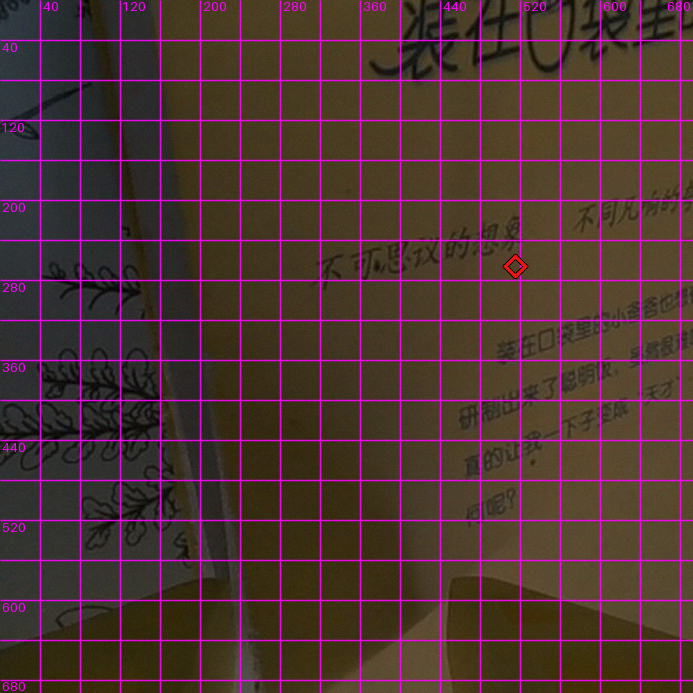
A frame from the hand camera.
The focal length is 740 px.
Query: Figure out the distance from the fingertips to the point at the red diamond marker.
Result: 5.0 centimeters.
